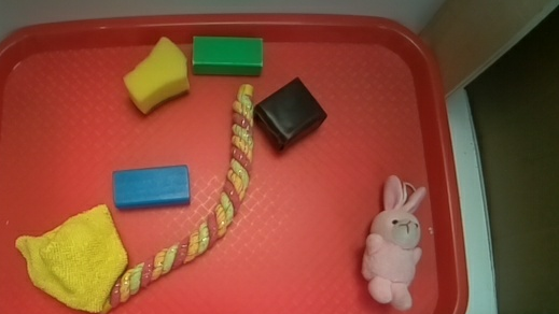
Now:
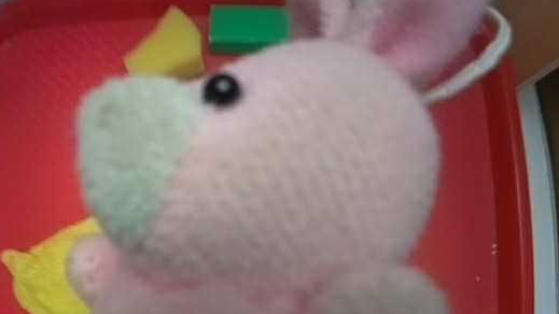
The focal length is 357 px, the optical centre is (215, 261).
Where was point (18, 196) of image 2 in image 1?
[30, 192]
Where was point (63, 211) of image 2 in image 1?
[70, 204]
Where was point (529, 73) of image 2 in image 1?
[456, 81]
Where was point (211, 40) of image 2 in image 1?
[194, 63]
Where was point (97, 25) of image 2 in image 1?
[98, 50]
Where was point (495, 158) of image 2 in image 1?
[429, 154]
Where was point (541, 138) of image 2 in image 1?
[469, 137]
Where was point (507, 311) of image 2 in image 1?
[446, 277]
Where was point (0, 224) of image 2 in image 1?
[13, 216]
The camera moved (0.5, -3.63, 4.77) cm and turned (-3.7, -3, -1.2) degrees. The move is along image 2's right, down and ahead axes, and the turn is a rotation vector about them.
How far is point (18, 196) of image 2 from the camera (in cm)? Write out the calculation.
Same point in image 1: (30, 192)
Lens distortion: small
Corrected for the turn = (30, 192) rotated by (3.7, 3, 1.2) degrees = (52, 166)
Disparity in x = 52 − 18 = 34 px
Pixels from centre = 52 − 215 = -163 px
Depth = (focal length × move right − pixels from centre × move ahead) ÷ disparity = (357 × 0.5 − (-163) × 4.77) ÷ 34 = (178.5 − (-777.51)) ÷ 34 = 956.01 ÷ 34 = 28.1 cm
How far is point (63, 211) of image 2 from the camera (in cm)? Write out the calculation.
Same point in image 1: (70, 204)
Lens distortion: small
Corrected for the turn = (70, 204) rotated by (3.7, 3, 1.2) degrees = (91, 179)
Disparity in y = 179 − 211 = -32 px
Pixels from centre = 179 − 261 = -82 px
Depth = (focal length × move down − pixels from centre × move ahead) ÷ disparity = (357 × (-3.63) − (-82) × 4.77) ÷ (-32) = (-1295.91 − (-391.14)) ÷ (-32) = -904.77 ÷ (-32) = 28.3 cm
